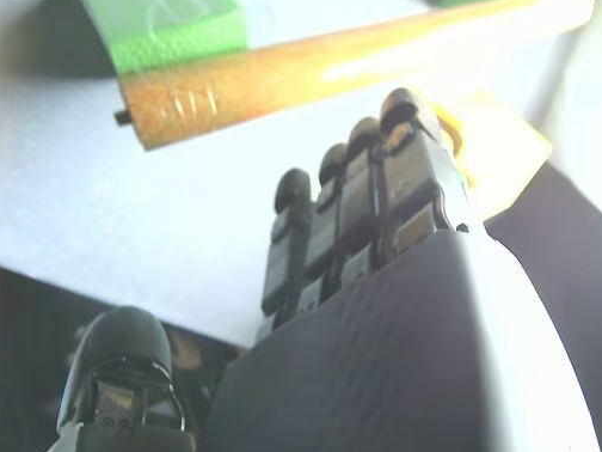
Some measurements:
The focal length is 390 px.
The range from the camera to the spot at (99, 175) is twenty-seven centimetres.
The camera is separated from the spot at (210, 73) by sixteen centimetres.
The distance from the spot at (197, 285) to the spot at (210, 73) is thirty-one centimetres.
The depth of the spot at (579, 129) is forty-nine centimetres.
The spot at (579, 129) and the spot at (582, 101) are four centimetres apart.
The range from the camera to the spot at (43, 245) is twenty-nine centimetres.
